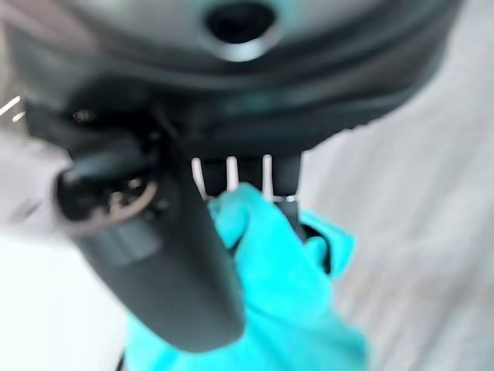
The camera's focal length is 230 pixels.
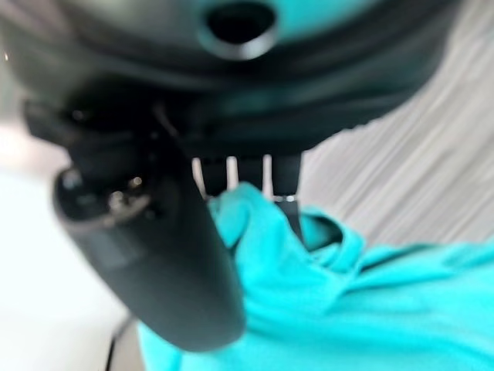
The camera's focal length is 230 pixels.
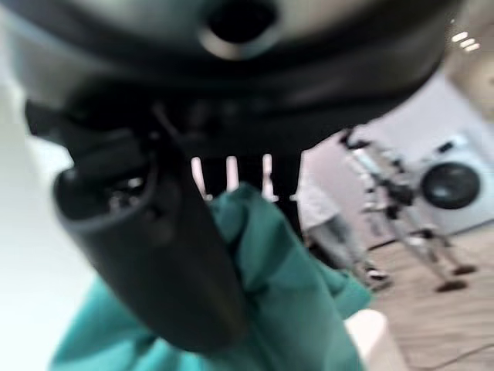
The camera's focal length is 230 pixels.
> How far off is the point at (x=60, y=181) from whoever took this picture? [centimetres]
5.8 cm
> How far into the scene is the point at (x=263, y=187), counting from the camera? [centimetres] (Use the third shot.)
12.4 cm
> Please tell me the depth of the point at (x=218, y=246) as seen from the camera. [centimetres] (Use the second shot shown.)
7.6 cm
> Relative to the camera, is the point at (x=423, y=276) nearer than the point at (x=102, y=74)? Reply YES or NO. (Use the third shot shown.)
NO
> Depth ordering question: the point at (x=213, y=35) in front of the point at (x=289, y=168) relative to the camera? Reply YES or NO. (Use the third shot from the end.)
YES
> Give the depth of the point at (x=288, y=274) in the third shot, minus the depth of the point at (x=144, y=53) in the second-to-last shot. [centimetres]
4.5 cm
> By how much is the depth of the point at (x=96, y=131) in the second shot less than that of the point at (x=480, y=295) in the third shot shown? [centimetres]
107.8 cm
